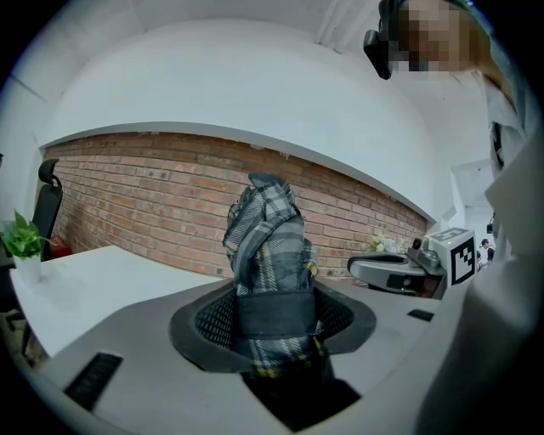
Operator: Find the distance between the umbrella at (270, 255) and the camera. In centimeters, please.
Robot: about 8.8 centimeters
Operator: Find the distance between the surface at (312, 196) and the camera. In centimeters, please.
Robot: about 68.7 centimeters
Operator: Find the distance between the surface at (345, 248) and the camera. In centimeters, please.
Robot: about 72.7 centimeters
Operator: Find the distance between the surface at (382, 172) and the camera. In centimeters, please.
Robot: about 62.7 centimeters
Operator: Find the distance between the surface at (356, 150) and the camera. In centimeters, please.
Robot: about 58.8 centimeters
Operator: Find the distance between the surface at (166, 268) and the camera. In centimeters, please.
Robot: about 54.8 centimeters
